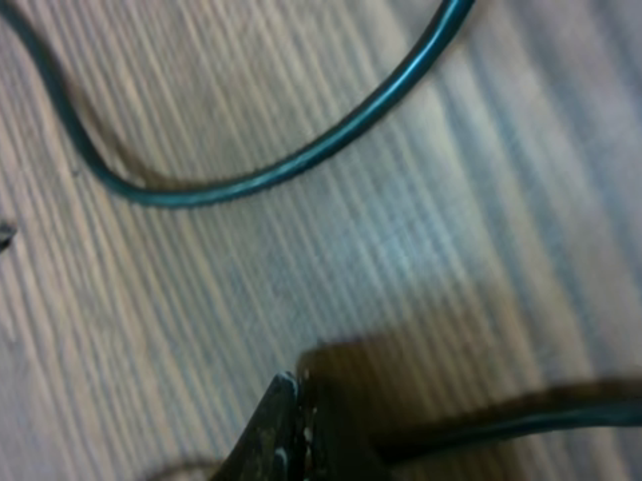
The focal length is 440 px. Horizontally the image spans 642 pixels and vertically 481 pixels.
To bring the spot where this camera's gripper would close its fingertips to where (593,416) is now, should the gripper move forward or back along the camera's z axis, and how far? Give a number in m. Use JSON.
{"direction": "back", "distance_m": 0.020}

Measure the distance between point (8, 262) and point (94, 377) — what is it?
5.2cm

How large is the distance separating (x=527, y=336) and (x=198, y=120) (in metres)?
0.085

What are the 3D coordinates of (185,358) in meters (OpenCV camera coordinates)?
(-0.037, 0.032, 0.117)

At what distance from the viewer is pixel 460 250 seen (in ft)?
0.269

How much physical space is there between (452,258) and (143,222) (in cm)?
8.1

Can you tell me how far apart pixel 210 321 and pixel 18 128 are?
0.297 feet

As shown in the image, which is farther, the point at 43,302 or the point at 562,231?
the point at 43,302

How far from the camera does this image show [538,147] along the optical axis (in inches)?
2.92

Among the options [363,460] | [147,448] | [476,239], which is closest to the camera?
[363,460]

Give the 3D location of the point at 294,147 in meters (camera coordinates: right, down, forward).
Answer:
(-0.006, -0.020, 0.094)

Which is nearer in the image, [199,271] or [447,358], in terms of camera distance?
[447,358]

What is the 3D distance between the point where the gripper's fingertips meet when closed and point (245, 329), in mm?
24

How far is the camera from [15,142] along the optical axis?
136 millimetres

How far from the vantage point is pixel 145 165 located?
4.45 inches

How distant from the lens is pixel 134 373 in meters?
0.127

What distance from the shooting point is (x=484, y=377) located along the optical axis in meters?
0.084

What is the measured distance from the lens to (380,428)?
95 millimetres

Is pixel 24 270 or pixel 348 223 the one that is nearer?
pixel 348 223

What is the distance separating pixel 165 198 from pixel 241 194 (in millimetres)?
22

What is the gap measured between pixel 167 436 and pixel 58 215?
0.075 meters

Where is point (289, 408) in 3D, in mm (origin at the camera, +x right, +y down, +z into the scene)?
(-5, 29, 75)

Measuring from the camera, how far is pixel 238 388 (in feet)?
0.362

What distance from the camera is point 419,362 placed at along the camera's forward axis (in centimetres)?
8.9

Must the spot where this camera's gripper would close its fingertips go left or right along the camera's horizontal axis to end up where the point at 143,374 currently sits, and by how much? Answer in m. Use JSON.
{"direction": "left", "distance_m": 0.050}

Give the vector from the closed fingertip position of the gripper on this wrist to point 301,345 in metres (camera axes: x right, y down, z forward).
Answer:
(-0.003, -0.010, 0.006)

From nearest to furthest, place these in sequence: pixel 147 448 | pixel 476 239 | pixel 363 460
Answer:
pixel 363 460 → pixel 476 239 → pixel 147 448
